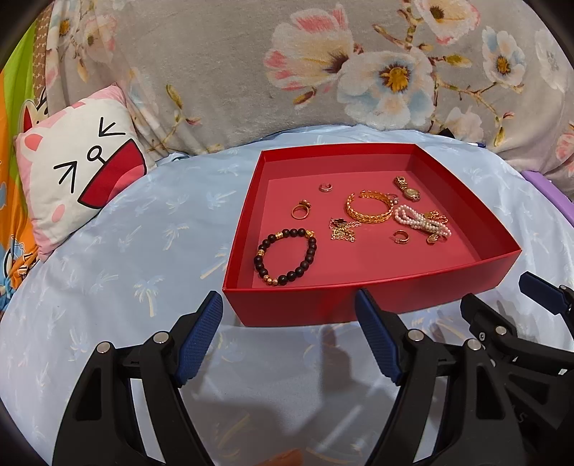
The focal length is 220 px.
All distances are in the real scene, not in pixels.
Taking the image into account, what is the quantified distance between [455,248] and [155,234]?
1.195ft

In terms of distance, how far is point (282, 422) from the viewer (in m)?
0.095

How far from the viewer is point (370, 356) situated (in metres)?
0.124

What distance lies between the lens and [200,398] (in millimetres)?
107

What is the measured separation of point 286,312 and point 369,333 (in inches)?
2.39

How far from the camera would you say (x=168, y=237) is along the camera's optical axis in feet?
0.828

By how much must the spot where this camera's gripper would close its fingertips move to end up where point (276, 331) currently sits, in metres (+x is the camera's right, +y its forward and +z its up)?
(-0.008, 0.018, -0.037)

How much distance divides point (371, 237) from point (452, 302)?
0.343 feet

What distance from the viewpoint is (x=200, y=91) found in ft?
1.244

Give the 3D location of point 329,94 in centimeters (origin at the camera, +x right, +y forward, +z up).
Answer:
(8.8, 38.4, 28.4)

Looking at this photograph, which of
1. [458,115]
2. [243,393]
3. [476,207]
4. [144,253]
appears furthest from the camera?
[458,115]

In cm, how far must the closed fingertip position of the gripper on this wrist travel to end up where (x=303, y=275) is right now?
5.8

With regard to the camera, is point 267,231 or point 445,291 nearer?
point 445,291

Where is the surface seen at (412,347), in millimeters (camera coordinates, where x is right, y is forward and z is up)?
(46, 63, -42)

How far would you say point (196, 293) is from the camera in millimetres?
182

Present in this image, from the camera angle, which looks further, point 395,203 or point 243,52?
point 243,52

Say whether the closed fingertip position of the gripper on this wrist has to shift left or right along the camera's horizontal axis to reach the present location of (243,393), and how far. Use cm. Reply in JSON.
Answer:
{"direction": "left", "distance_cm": 2.8}

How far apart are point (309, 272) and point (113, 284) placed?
22.3cm

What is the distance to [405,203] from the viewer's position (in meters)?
0.250

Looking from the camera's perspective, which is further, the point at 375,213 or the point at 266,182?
the point at 266,182

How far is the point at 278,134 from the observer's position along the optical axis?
454 mm

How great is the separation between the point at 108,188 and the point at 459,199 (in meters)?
0.598

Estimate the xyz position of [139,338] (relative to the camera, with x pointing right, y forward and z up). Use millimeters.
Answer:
(-128, 143, -92)

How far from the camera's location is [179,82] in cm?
35.8

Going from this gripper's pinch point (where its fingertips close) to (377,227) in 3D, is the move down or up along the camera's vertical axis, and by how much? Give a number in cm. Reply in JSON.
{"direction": "up", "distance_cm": 4.0}

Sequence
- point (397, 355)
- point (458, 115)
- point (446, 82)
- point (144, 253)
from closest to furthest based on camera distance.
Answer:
point (397, 355), point (144, 253), point (446, 82), point (458, 115)

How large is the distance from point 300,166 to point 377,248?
176mm
